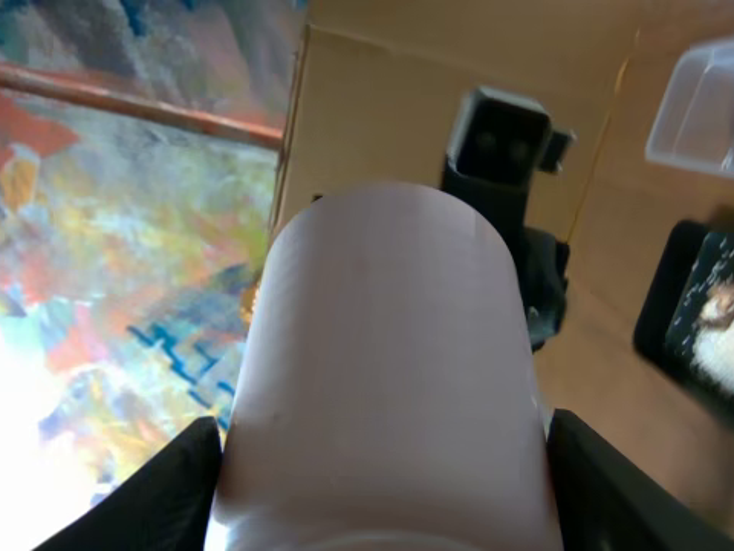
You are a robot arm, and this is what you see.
Point [626, 374] or point [152, 447], farther from camera? Use a full sentence.
Answer: Of point [626, 374] and point [152, 447], the one with the larger depth is point [152, 447].
Please report the distance between the lens and point [133, 65]. Report lengths in millimetres. Use a full sentence.
Answer: Point [133, 65] appears at a camera distance of 929 mm.
Which is the closer of the two, point [142, 339] or point [505, 466]? Use a full sentence.
Answer: Between point [142, 339] and point [505, 466], the one that comes first in depth is point [505, 466].
How far apart, point to point, are point [133, 65] and point [152, 447] in millimetres? Use a full sentence.
Answer: Between point [133, 65] and point [152, 447], the distance is 831 mm.
Estimate the true distance between point [725, 75] and point [505, 466]. Report lengths in millimetres. Use a full sentence.
Answer: Taking depth into account, point [725, 75] and point [505, 466] are 698 mm apart.
what is distance of point [490, 205] to the camera
Report lengths in millimetres. Use a full sentence.
Answer: The distance between the camera and point [490, 205] comes out to 256 mm.
How far apart, point to point, are point [626, 374] and point [142, 339] in millimetres? Use a full sentence.
Answer: Point [626, 374] and point [142, 339] are 948 mm apart.
Please verify whether the lens is less than 400 mm from point [725, 75]. True or false?
Answer: False
